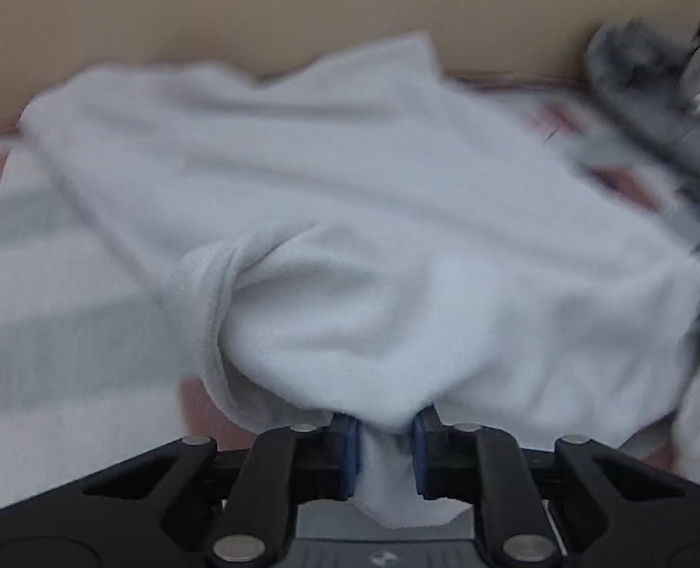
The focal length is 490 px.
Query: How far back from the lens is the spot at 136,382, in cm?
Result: 25.3cm.
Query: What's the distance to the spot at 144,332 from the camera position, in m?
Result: 0.275m.
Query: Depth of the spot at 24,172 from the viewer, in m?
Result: 0.352m.
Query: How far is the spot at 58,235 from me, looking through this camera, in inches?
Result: 12.3in.
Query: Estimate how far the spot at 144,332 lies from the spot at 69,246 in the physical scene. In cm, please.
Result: 10.0cm.
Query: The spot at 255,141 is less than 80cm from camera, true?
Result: Yep.
